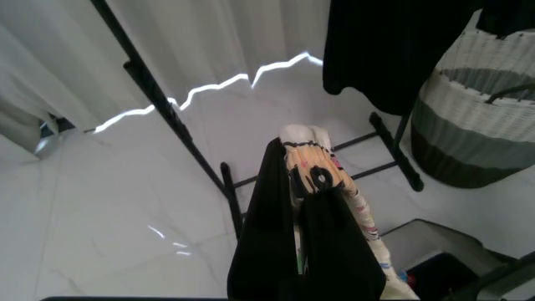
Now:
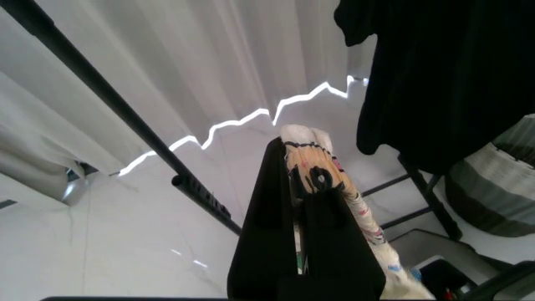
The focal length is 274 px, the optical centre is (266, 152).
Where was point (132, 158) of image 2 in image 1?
[109, 116]
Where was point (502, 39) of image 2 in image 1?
out of view
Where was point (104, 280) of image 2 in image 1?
[70, 229]
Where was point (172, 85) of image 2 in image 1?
[151, 37]
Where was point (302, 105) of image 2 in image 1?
[281, 72]
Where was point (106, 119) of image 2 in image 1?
[83, 69]
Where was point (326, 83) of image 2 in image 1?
[306, 52]
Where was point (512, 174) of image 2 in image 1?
[464, 105]
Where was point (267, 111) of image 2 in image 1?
[246, 76]
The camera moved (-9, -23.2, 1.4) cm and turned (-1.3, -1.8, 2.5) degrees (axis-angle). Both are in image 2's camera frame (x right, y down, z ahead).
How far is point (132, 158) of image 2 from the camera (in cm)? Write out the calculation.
Match in image 1: (109, 116)
Lens distortion: small
Without the rotation = (109, 116) rotated by (1.3, 1.8, -2.5) degrees = (118, 117)
Shift in y = 117 − 158 = -41 px
Pixels from centre = 117 − 152 = -35 px
Depth = (focal length × move down − pixels from centre × move ahead) / shift = (274 × (-23.2) − (-35) × 1.4) / (-41) = (-6356.8 − (-49)) / (-41) = -6307.8 / (-41) = 153.8 cm
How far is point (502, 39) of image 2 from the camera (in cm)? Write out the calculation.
Match in image 1: out of view, so can't triangulate
Depth ≈ 43.9 cm
